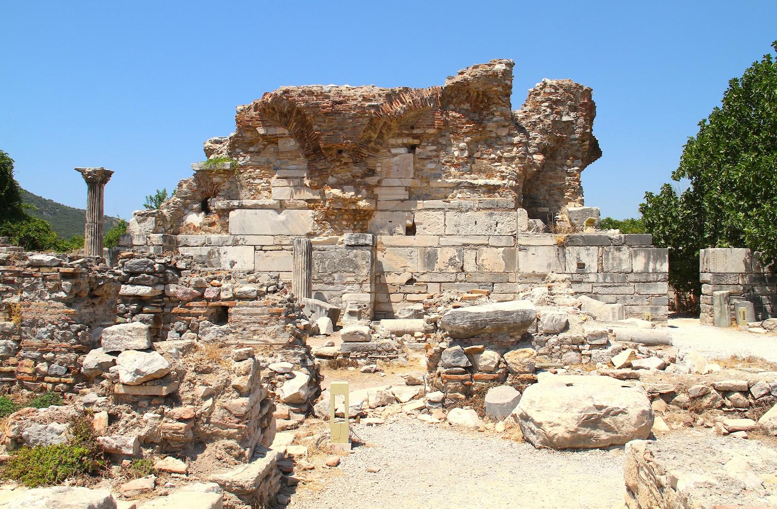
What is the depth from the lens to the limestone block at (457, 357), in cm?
702.7
